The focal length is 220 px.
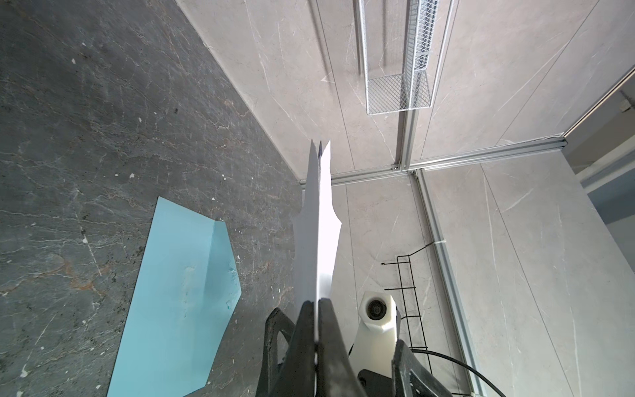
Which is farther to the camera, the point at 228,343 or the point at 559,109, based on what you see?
the point at 559,109

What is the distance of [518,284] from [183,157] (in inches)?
35.88

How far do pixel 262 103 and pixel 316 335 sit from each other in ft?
1.955

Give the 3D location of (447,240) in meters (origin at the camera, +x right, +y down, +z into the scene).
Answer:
(0.443, 0.166, 0.753)

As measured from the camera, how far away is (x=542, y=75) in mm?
558

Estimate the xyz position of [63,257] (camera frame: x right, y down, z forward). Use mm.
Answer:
(-222, 57, 194)

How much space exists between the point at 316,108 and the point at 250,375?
0.590 m

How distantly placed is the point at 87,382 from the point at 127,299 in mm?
64

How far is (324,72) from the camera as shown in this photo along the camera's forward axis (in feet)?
1.728

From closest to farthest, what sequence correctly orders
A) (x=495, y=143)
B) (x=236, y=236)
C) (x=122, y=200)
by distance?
1. (x=122, y=200)
2. (x=236, y=236)
3. (x=495, y=143)

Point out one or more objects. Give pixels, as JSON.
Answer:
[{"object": "letter", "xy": [322, 241]}]

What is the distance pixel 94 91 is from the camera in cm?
23.4

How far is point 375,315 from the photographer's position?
0.233 metres

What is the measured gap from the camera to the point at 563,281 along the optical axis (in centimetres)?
62.8

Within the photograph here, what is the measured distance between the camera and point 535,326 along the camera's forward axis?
607 millimetres

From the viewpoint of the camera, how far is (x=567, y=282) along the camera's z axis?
2.051 feet

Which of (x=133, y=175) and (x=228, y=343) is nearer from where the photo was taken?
(x=133, y=175)

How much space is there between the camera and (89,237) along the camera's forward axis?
214 millimetres
